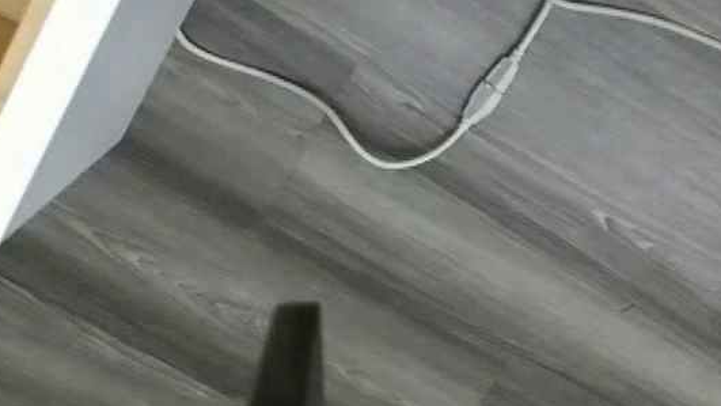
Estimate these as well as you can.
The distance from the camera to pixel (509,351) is 1.24 m.
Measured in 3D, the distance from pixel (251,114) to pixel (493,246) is 0.33 m.
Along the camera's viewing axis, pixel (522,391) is 1.26 m out.
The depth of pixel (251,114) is 1.17 m.
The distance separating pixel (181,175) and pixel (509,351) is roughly 0.46 m.
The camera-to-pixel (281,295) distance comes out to 1.24 m.
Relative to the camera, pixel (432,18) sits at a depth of 1.12 m.
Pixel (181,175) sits 1.20 m from the camera.
